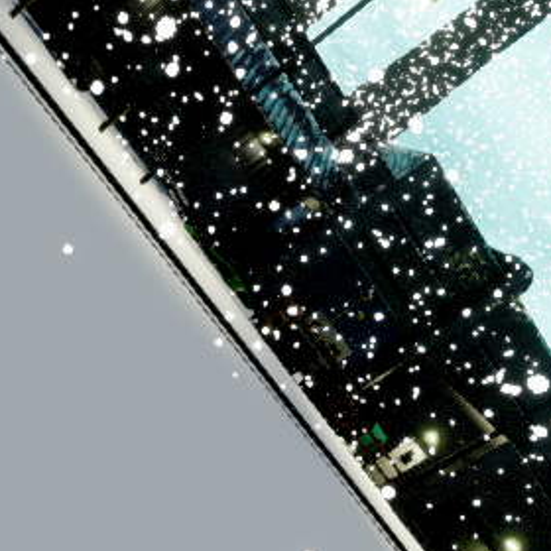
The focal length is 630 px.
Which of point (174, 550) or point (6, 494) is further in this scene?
point (174, 550)

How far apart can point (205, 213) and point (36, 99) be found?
2234cm

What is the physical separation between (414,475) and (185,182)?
1941 centimetres

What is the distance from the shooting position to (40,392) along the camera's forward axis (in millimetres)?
4721

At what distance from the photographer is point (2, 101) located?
35.3 ft

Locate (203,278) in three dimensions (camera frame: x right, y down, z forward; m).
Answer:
(-2.20, 0.12, 18.66)

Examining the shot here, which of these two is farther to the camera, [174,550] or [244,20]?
[244,20]

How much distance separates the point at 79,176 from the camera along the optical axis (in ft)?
42.1

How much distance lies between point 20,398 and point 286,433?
38.1 ft

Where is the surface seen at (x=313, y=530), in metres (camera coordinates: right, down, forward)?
(0.62, 4.44, 10.93)

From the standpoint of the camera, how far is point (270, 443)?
495 inches

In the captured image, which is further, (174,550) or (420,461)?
(420,461)

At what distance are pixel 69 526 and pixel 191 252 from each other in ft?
55.3

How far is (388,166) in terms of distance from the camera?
33134 millimetres

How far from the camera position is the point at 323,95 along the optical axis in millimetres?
39046

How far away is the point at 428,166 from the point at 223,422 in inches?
884

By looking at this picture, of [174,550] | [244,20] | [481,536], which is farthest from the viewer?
[244,20]

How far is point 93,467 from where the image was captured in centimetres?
474

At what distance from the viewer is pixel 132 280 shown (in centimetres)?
1086

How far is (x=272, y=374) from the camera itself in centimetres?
1803

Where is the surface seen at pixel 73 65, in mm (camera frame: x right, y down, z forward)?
(-7401, -7589, 22741)

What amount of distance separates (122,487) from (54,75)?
16.0 m

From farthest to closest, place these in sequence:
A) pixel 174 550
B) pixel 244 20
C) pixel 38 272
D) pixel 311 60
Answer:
pixel 311 60 → pixel 244 20 → pixel 38 272 → pixel 174 550
